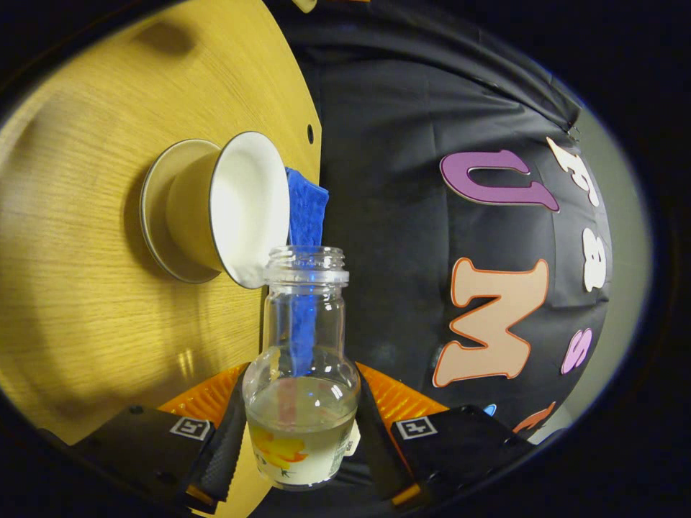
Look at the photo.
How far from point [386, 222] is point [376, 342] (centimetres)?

34.2 centimetres

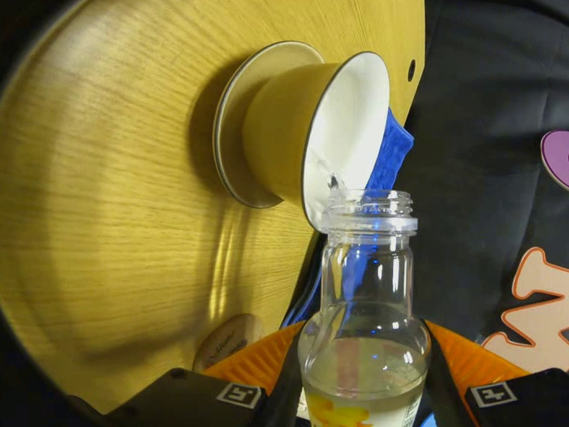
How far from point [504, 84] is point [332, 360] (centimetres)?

74.4 centimetres

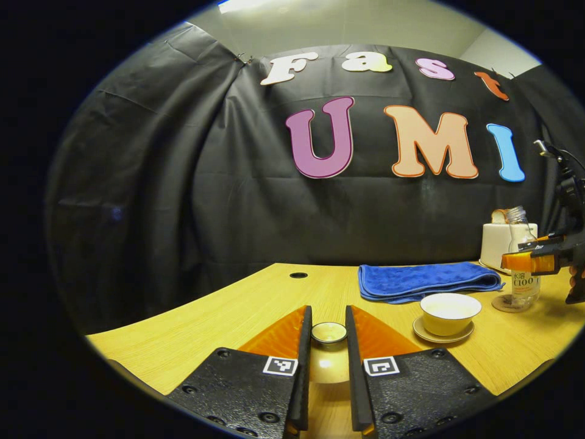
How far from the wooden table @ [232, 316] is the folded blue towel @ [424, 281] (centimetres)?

38.6 centimetres

